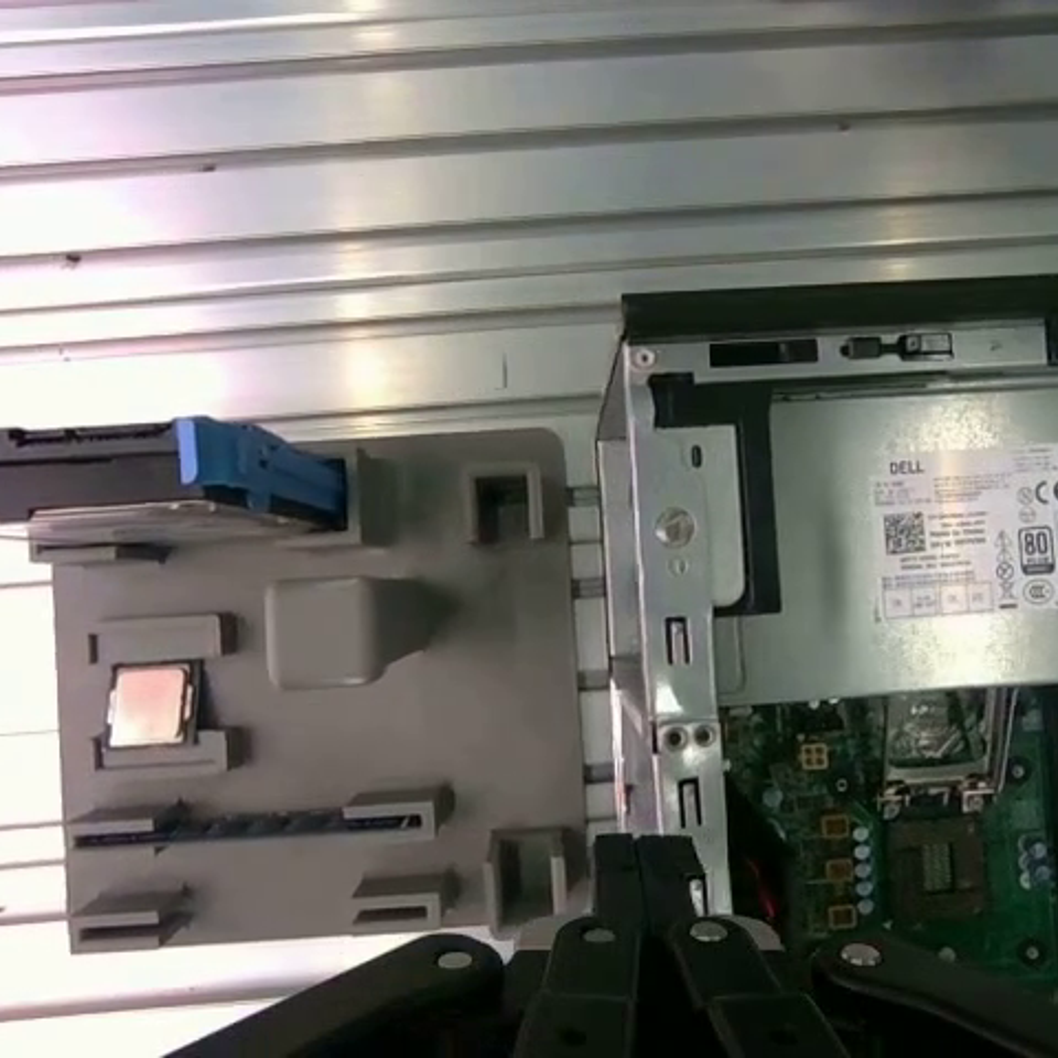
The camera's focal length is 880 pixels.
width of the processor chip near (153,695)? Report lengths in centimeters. 3.4
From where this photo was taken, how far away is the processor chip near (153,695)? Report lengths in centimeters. 35.7
